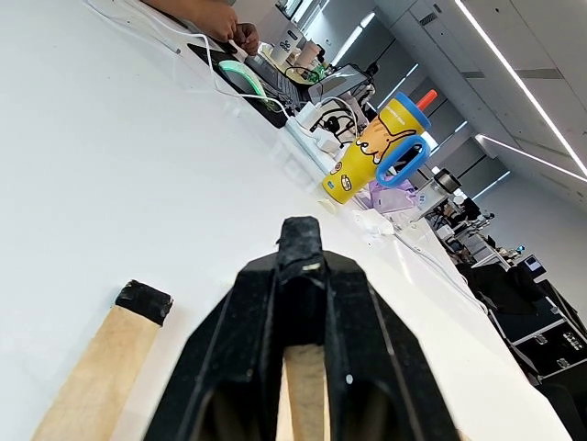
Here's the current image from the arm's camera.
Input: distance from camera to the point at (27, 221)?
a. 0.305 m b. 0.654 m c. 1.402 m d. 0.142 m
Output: d.
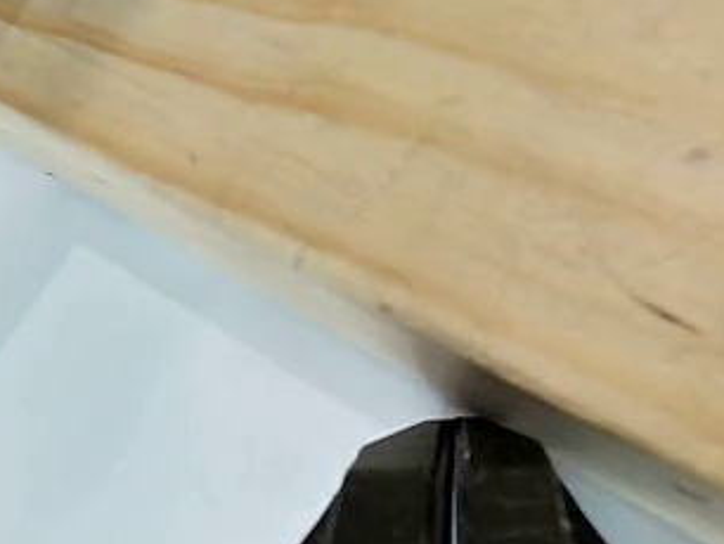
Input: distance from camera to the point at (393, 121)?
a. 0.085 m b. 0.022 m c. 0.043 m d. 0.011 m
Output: a.
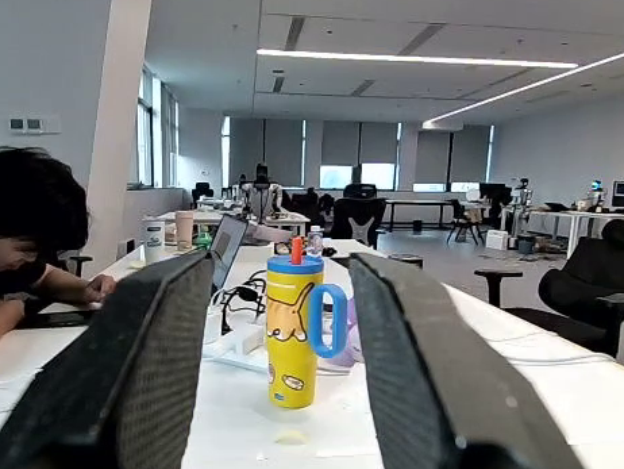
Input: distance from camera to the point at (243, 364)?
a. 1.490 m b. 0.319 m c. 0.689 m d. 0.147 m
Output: c.
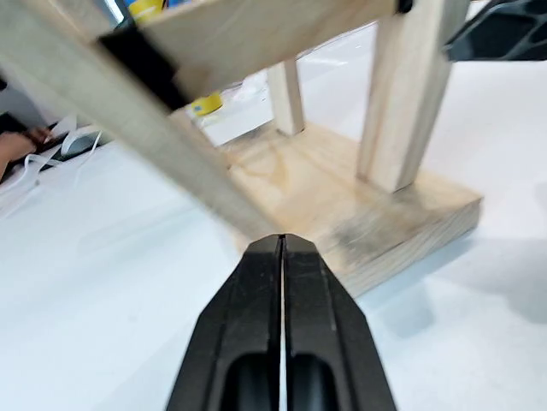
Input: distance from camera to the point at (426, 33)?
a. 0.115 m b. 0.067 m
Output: a.
